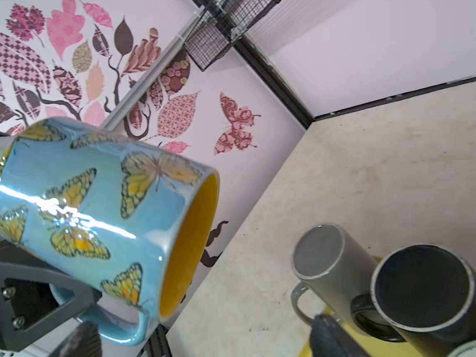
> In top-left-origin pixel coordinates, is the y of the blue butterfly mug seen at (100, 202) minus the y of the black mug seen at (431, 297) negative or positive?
Negative
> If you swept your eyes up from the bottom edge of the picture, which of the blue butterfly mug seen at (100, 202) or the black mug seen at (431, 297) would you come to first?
The black mug
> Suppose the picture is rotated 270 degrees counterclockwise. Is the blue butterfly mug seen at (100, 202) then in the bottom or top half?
Top
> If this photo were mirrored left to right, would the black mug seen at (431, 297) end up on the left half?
Yes
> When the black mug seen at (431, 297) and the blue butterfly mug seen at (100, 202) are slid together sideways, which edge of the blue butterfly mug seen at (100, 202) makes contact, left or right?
Right
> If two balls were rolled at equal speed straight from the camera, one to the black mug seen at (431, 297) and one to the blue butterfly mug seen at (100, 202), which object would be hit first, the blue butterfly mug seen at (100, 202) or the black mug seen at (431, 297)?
The blue butterfly mug
